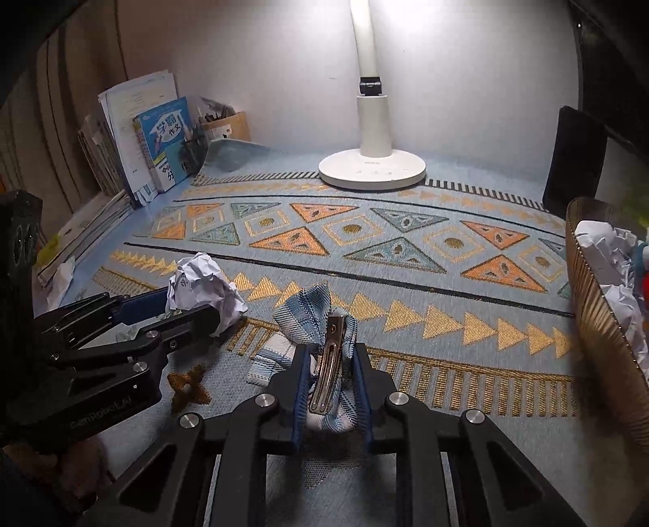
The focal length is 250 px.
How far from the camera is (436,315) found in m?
0.153

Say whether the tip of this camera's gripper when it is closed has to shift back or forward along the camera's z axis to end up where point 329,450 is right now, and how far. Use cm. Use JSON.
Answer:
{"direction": "back", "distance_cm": 2.3}

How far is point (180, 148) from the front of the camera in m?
0.444

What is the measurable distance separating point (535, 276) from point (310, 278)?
196 millimetres

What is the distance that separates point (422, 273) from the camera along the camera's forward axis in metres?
0.181

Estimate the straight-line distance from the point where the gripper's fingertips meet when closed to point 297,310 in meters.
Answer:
0.030

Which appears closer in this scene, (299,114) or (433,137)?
(433,137)

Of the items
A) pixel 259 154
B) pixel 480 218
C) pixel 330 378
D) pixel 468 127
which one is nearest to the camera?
pixel 330 378

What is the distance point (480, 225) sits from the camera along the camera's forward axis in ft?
0.712

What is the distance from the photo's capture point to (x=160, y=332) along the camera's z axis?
0.110 meters

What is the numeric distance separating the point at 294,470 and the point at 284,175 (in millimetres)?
378

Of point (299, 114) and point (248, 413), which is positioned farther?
point (299, 114)

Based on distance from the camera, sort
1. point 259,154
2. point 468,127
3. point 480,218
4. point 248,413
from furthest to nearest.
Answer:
point 259,154
point 468,127
point 480,218
point 248,413

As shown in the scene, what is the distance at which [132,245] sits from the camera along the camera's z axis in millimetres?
298

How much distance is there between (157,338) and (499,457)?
0.474ft

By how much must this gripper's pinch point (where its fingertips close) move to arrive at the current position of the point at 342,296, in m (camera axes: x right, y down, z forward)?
(0.010, -0.030, 0.046)

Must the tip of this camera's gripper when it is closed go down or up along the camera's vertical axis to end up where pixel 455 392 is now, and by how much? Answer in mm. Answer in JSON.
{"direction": "down", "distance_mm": 21}

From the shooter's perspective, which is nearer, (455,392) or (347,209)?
(455,392)

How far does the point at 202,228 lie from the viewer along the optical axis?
0.283 m

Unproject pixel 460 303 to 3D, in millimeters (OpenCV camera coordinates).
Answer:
(93, 11, 157)

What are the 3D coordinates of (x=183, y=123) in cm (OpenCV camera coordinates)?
(-33.7, -38.4, 42.0)

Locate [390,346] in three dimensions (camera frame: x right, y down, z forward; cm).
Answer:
(3.8, 3.5, 14.3)

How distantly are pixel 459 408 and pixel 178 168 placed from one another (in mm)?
644

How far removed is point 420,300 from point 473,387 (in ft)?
0.231

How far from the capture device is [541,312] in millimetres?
137

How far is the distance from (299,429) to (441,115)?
43.5 centimetres

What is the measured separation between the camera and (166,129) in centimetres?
38.6
